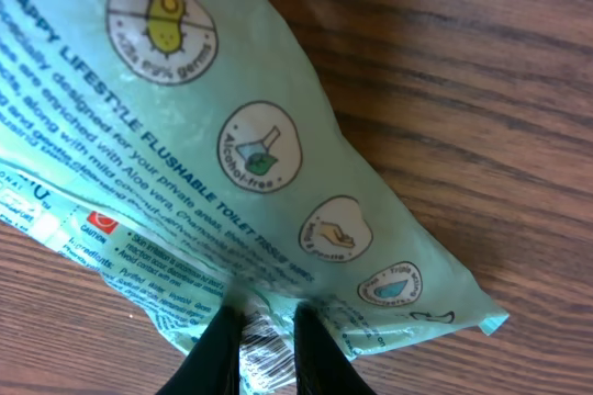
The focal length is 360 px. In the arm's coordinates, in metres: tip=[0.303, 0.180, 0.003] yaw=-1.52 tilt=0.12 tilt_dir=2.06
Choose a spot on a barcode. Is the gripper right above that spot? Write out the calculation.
Barcode: at (266, 351)
Spot straight below the gripper: (276, 326)
Gap right in the image ~ -0.003 m
Gap up in the image ~ -0.011 m
Image right, in the arm's axes = (cos(yaw), sin(yaw)) = (cos(-1.52), sin(-1.52)) = (0.051, -0.999)
Image up, in the arm's axes = (-sin(yaw), cos(yaw)) = (0.999, 0.051)
Move = gap right * image right + gap up * image up = -0.003 * (0.051, -0.999) + (-0.011) * (0.999, 0.051) = (-0.011, 0.002) m
Goal = tip + move = (0.303, 0.180) + (-0.011, 0.002) = (0.292, 0.182) m
Distance to move = sqrt((-0.011)**2 + 0.002**2) = 0.011 m
Lined up (within 0.02 m)? 0.011 < 0.02, so yes
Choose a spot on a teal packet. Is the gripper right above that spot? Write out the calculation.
Teal packet: at (134, 130)
Spot straight below the gripper: (276, 326)
Gap right in the image ~ -0.019 m
Gap up in the image ~ 0.059 m
Image right, in the arm's axes = (cos(yaw), sin(yaw)) = (cos(-1.52), sin(-1.52)) = (0.051, -0.999)
Image up, in the arm's axes = (-sin(yaw), cos(yaw)) = (0.999, 0.051)
Move = gap right * image right + gap up * image up = -0.019 * (0.051, -0.999) + 0.059 * (0.999, 0.051) = (0.058, 0.022) m
Goal = tip + move = (0.303, 0.180) + (0.058, 0.022) = (0.361, 0.202) m
Distance to move = sqrt(0.058**2 + 0.022**2) = 0.062 m
Lined up (within 0.02 m)? 0.062 >= 0.02, so no
